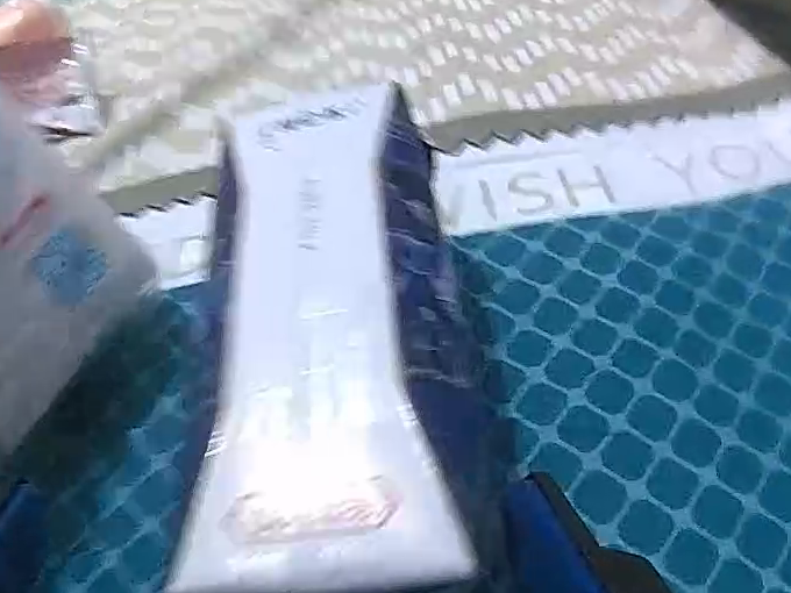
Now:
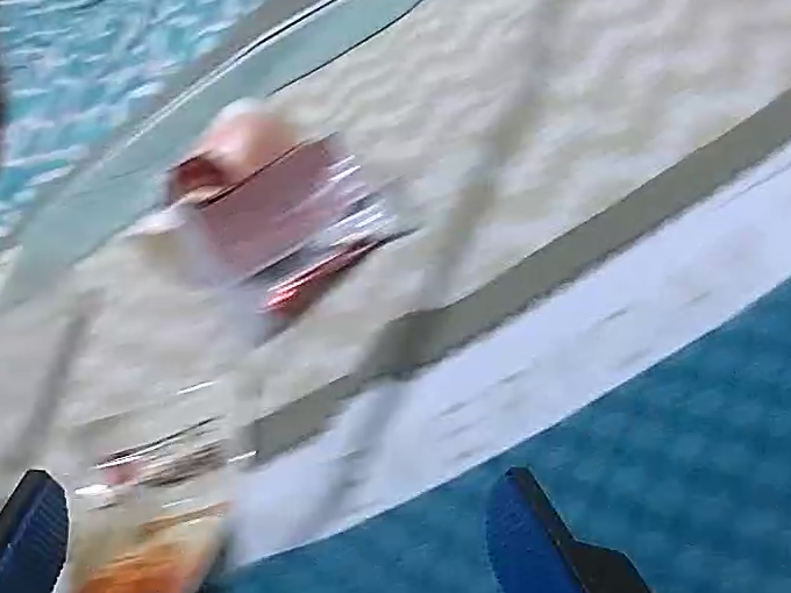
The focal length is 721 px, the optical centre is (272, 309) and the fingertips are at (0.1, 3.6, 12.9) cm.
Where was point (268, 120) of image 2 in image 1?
[47, 9]
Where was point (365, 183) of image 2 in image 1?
[83, 85]
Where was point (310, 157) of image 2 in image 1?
[54, 49]
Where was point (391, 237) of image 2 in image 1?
[81, 134]
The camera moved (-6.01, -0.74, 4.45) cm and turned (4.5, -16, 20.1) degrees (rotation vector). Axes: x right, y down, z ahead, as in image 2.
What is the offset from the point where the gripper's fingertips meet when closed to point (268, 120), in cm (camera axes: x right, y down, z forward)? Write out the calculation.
In image 1: (47, 9)
Lens distortion: too large to triangulate
Depth by eye ≈ 34.2 cm
Right of the camera ≈ -0.2 cm
Down from the camera ≈ -9.2 cm
Offset = (right, down, depth) - fingertips = (-0.2, -9.2, 34.2) - (0.1, 3.6, 12.9) = (-0.3, -12.8, 21.3) cm
Between the fingers? no
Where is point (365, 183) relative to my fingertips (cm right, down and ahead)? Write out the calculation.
In image 1: (83, 85)
Lens distortion: too large to triangulate
Depth by eye ≈ 28.6 cm
Right of the camera ≈ 3.8 cm
Down from the camera ≈ -5.1 cm
Offset = (right, down, depth) - fingertips = (3.8, -5.1, 28.6) - (0.1, 3.6, 12.9) = (3.7, -8.7, 15.7) cm
Between the fingers? no
